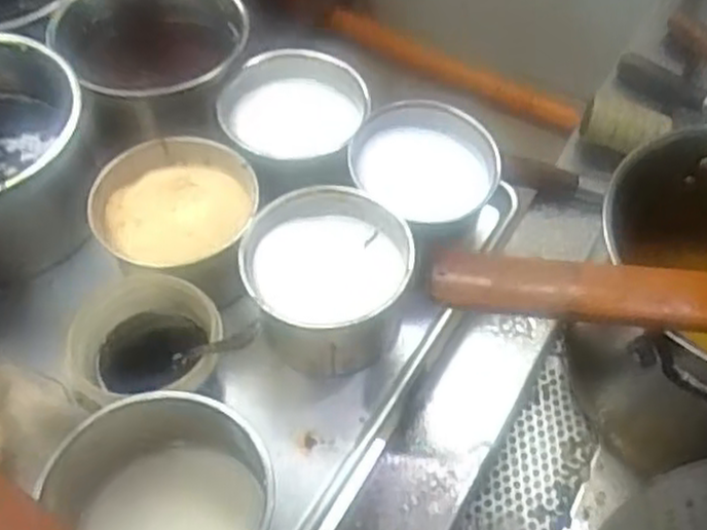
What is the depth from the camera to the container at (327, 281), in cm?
60.4
